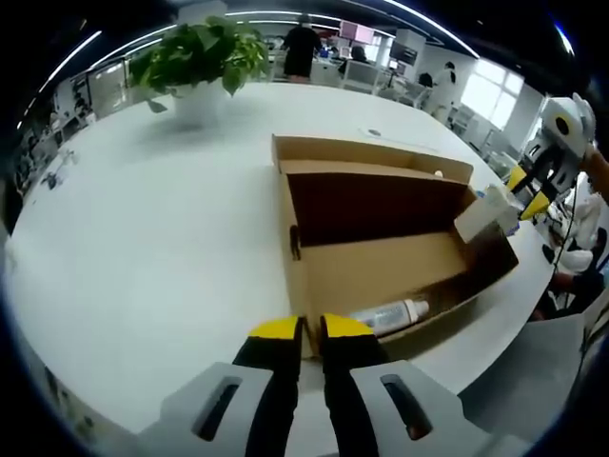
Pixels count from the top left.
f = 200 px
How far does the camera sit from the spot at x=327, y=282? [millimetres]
214
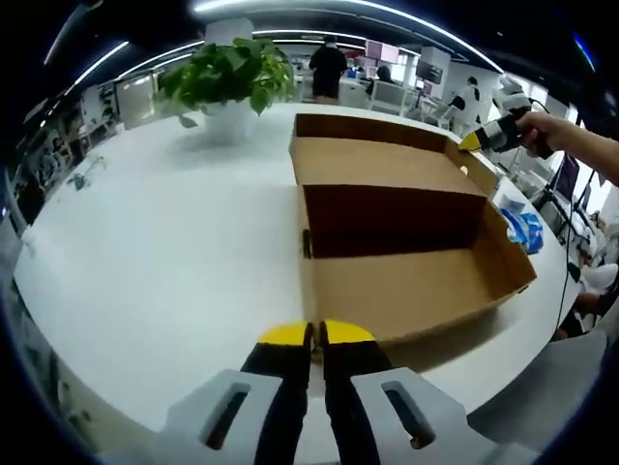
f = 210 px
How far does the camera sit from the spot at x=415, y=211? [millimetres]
227
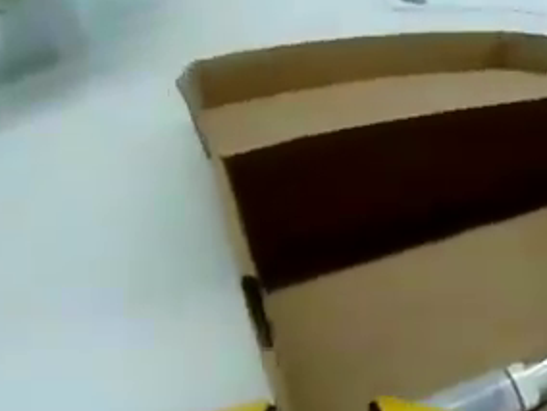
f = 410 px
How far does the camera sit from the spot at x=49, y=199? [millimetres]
297
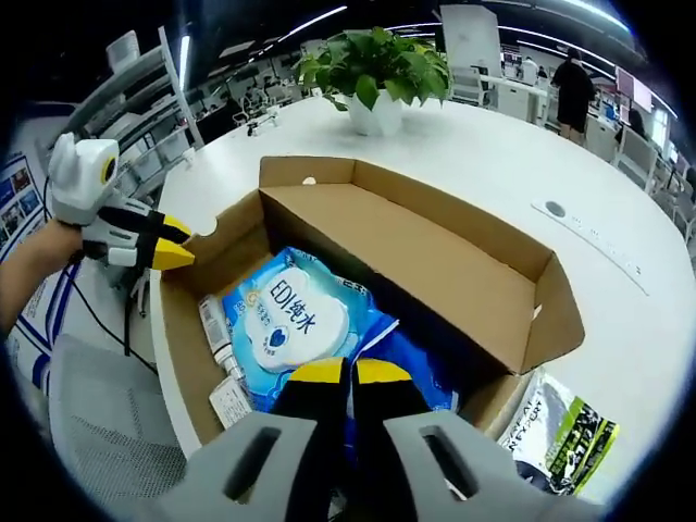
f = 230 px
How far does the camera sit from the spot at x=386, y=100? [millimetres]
446
